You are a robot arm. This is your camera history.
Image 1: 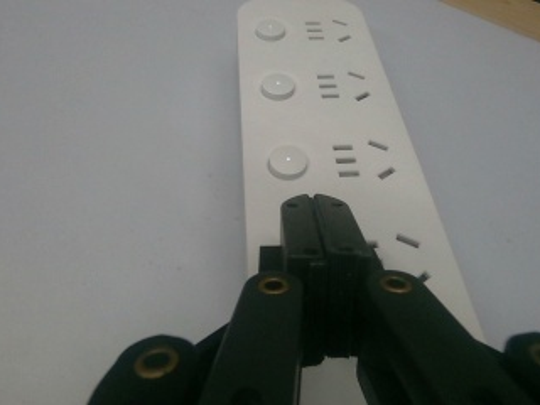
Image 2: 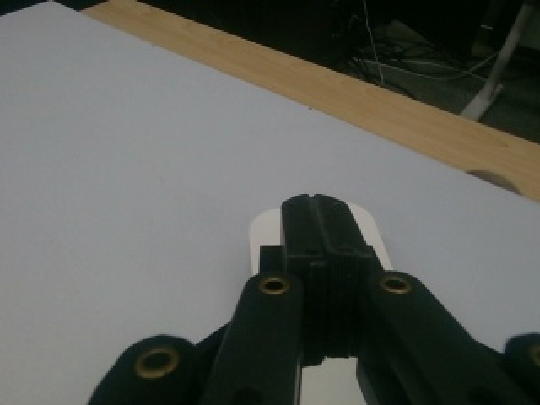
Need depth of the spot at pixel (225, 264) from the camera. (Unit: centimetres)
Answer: 21.0 cm
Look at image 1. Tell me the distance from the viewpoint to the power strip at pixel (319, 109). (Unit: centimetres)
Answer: 14.9 cm
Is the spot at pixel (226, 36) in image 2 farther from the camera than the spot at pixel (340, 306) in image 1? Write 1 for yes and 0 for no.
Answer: 1
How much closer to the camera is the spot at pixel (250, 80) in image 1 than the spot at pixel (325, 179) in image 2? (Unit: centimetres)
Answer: 9.6 cm
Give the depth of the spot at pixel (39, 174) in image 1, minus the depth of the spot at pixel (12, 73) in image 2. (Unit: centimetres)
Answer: -18.6 cm
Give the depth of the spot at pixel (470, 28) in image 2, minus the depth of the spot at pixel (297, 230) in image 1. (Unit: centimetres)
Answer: 134.0 cm
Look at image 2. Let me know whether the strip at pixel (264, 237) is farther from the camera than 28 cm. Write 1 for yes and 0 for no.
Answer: 0
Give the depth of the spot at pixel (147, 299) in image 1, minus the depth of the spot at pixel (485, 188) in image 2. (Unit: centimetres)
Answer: -11.1 cm
